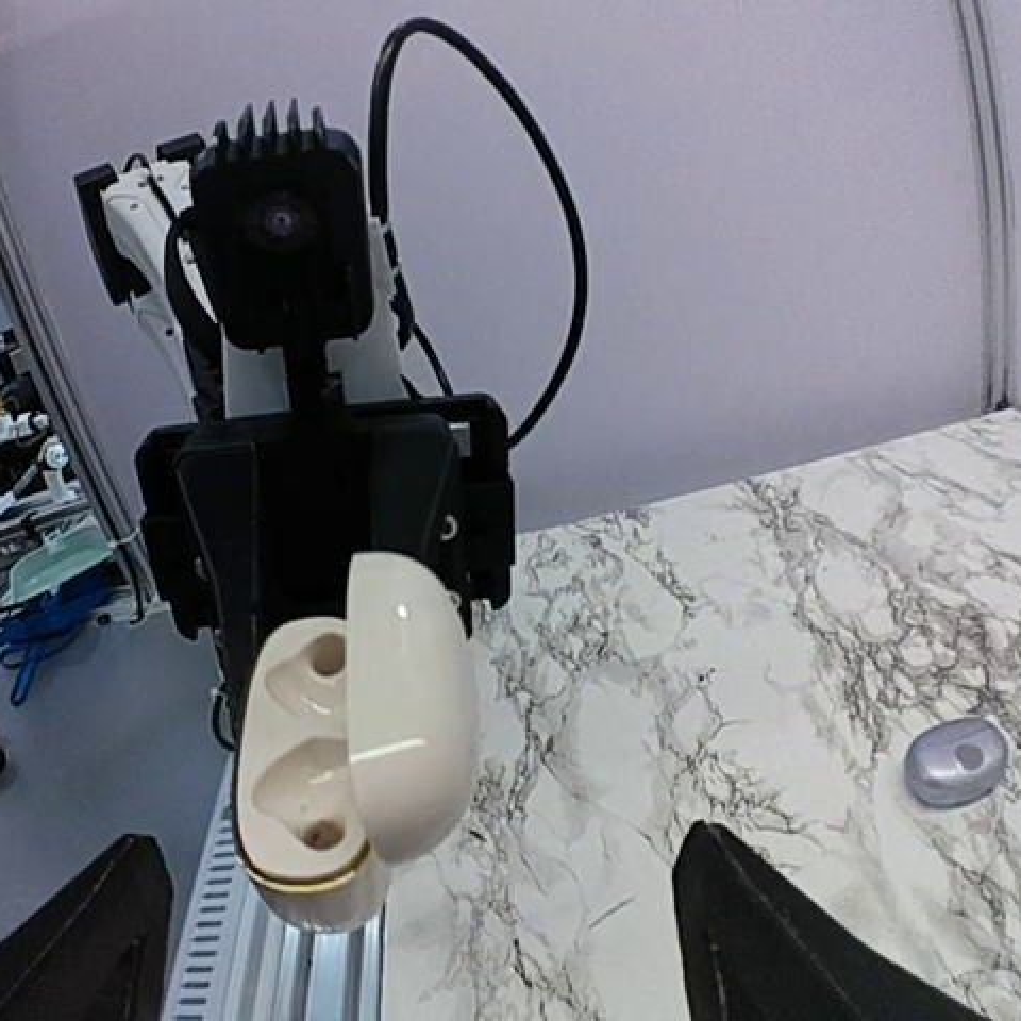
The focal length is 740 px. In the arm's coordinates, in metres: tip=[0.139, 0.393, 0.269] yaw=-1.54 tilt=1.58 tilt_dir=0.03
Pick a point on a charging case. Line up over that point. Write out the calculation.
Charging case: at (358, 749)
Going straight down, the gripper lands at: (426, 877)
Error right in the picture ≈ -0.006 m
Error up in the picture ≈ 0.012 m
Picture right, in the arm's axes = (cos(yaw), sin(yaw)) = (cos(-1.54), sin(-1.54)) = (0.031, -1.000)
Picture up, in the arm's axes = (-sin(yaw), cos(yaw)) = (1.000, 0.031)
Move = error right * picture right + error up * picture up = -0.006 * (0.031, -1.000) + 0.012 * (1.000, 0.031) = (0.012, 0.006) m
New position = tip + move = (0.139, 0.393) + (0.012, 0.006) = (0.151, 0.399) m
Distance to move = sqrt(0.012^2 + 0.006^2) = 0.013 m
Lined up to begin with (within 0.02 m)? 0.013 < 0.02, so yes
